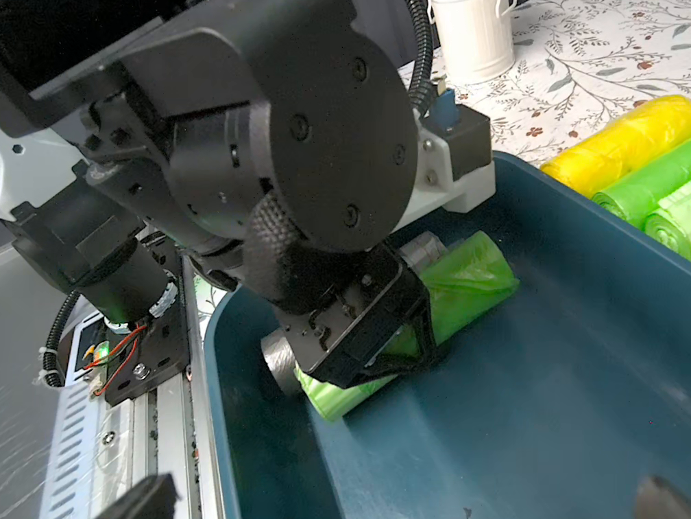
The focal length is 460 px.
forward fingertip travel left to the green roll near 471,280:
0.181 metres
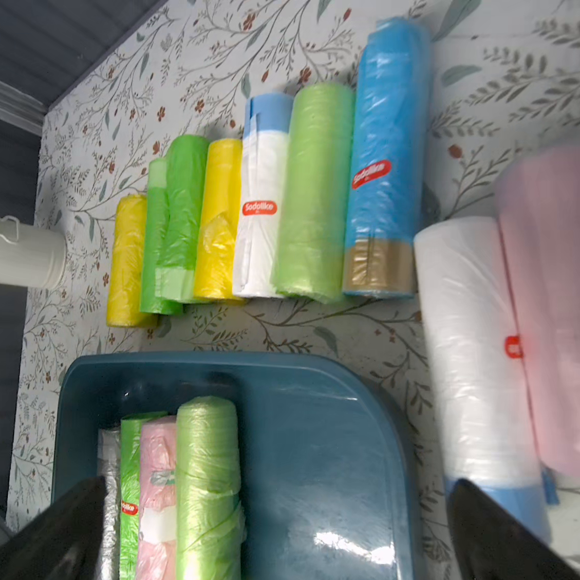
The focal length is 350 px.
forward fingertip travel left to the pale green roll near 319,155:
0.179 metres
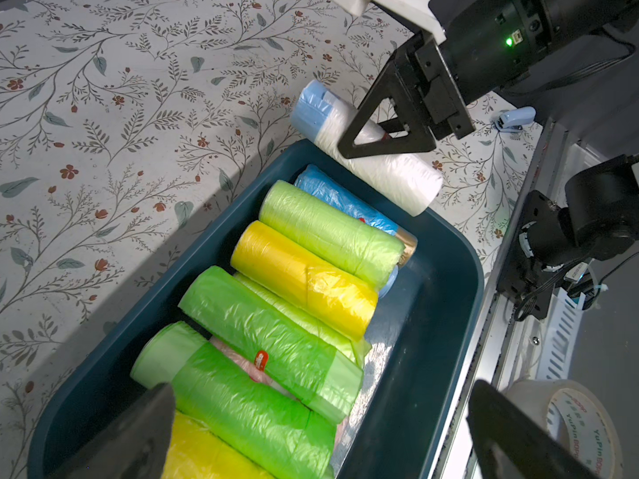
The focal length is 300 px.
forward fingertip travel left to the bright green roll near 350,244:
0.169 metres
